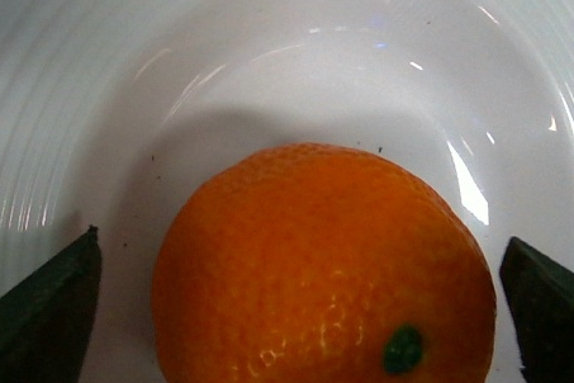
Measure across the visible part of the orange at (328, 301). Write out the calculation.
Actual size ≈ 6.9 cm
Edge pixels: (151, 301), (496, 301)
Size in pixels = 496 − 151 = 345 px
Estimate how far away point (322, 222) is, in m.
0.091
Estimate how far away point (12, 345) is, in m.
0.070
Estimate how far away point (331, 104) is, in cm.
14.6
